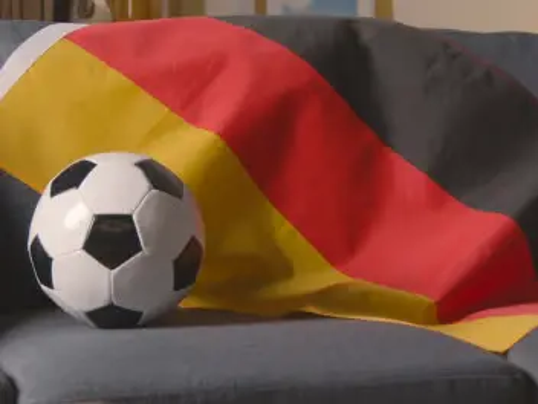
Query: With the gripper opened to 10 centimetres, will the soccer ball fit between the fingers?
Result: no
